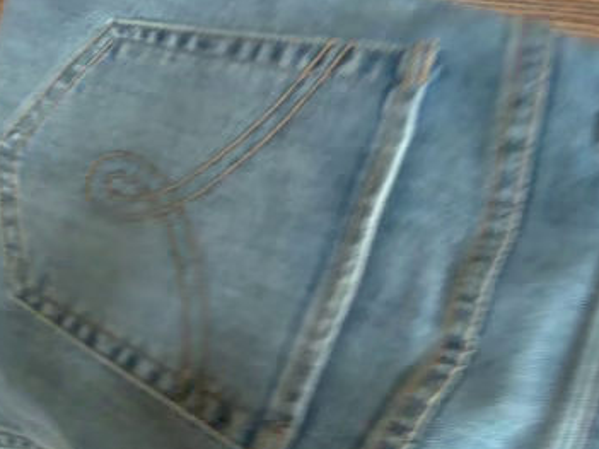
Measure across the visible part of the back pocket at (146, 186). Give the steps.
Real span ≈ 18.0 cm
Endpoints: (3, 136), (364, 264)
Span in pixels = sqrt((364 - 3)^2 + (264 - 136)^2) = 383 px
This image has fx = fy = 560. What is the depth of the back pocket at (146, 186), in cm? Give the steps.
Distance from the camera = focal length * real span / span in pixels = 560 * 18.0 / 383 = 26.3 cm
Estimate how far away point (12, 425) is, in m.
0.275
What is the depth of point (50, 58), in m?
0.256
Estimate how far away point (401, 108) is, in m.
0.259
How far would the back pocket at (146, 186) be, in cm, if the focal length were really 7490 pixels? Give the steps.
Distance from the camera = focal length * real span / span in pixels = 7490 * 18.0 / 383 = 352.0 cm
